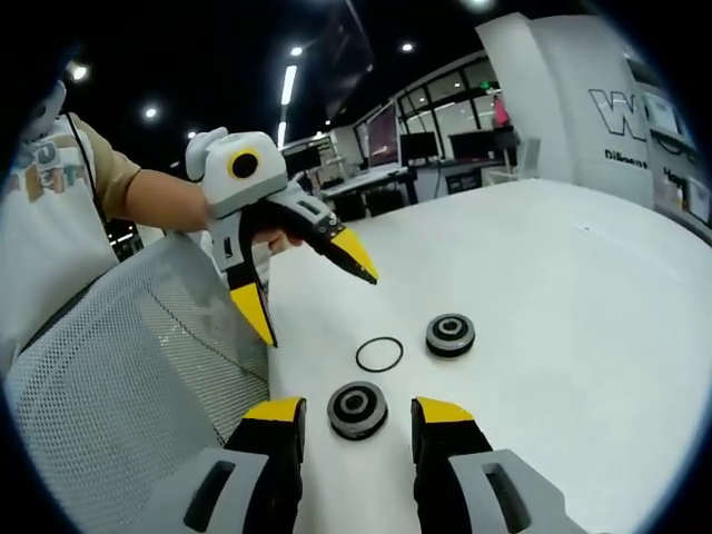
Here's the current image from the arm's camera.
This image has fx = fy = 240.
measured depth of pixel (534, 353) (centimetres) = 15.1
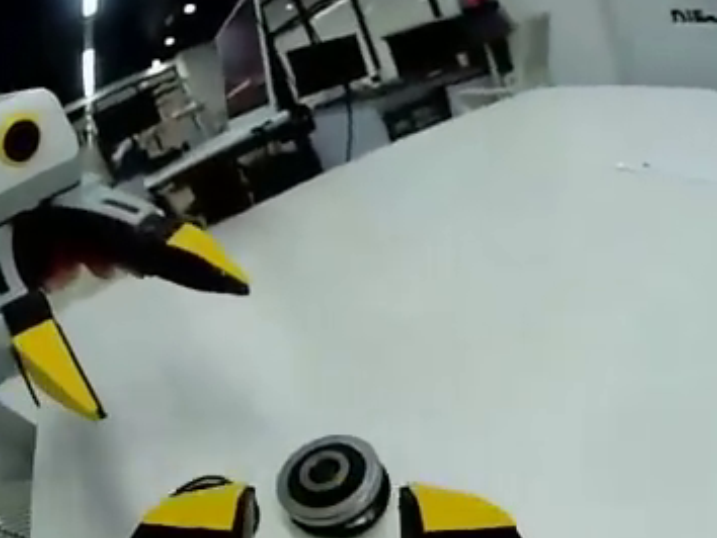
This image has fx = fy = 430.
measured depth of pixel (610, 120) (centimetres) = 56.4
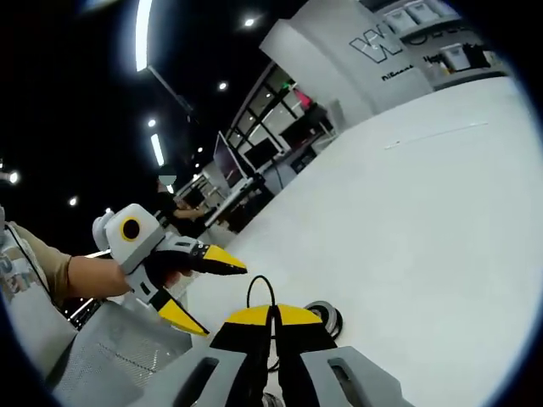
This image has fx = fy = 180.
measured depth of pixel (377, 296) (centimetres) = 12.7
